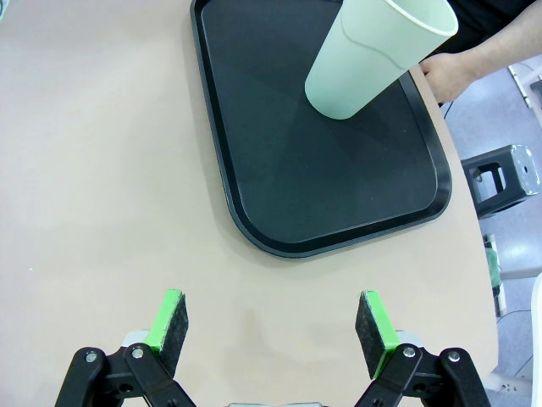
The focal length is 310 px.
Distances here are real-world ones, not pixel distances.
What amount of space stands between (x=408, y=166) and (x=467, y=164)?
1365mm

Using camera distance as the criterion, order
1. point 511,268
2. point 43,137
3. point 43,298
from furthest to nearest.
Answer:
point 511,268 > point 43,137 > point 43,298

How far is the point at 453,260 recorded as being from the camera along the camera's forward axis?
1.051 ft

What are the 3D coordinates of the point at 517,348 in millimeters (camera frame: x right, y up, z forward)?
(1565, -880, 1340)

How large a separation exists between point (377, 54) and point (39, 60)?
0.367 m

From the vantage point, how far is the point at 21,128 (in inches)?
9.34

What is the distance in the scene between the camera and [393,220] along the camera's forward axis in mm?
303

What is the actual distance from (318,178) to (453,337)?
0.821 ft

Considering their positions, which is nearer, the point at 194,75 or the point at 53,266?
the point at 53,266

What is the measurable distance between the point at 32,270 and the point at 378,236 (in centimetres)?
33.3

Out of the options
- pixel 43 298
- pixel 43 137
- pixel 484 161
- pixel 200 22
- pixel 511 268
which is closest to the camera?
pixel 43 298

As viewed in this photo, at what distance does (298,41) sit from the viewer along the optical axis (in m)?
0.332

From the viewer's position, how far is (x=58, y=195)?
0.778ft

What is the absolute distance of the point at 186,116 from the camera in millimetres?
283

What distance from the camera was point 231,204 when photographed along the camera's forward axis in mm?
260

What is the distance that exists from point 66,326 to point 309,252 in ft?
0.761

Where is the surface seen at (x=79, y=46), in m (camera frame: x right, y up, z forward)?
(-0.227, 0.193, 0.271)

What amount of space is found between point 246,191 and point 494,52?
1.580ft

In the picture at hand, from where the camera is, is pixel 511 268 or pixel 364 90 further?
pixel 511 268

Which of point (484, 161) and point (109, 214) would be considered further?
point (484, 161)

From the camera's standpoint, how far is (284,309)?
26.5 cm

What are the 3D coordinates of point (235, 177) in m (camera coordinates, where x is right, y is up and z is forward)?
(-0.033, 0.030, 0.276)

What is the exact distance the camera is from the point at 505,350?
1312mm
